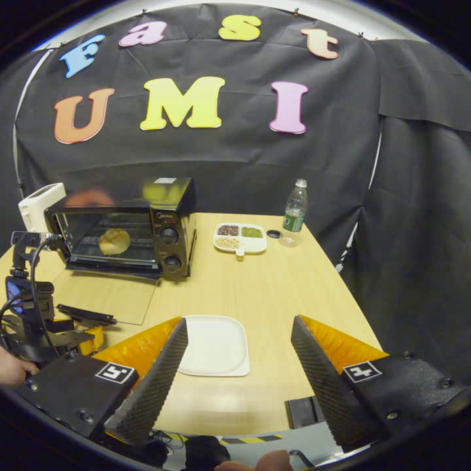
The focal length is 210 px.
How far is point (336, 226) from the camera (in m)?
1.005
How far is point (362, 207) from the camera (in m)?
0.907
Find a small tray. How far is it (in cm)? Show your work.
Position in the image: (251, 244)
Edges: (213, 237), (266, 242)
Size in the image = sqrt((266 - 213)^2 + (242 - 237)^2) = 53 px
Actual size: about 15.5 cm
Distance from the camera = focal length * actual size / size in the image = 210 * 15.5 / 53 = 61.4 cm
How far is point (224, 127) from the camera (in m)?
0.762
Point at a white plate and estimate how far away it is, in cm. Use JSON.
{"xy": [216, 357], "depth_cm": 29.8}
